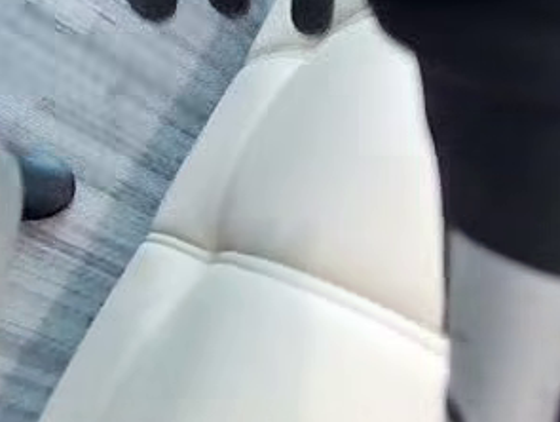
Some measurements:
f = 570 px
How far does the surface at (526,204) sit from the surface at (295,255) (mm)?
289 mm

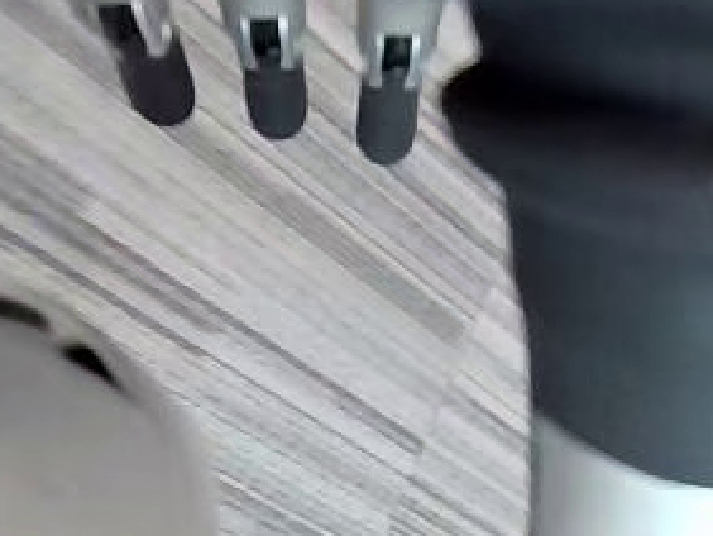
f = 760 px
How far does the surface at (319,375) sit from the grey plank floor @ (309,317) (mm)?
48 mm

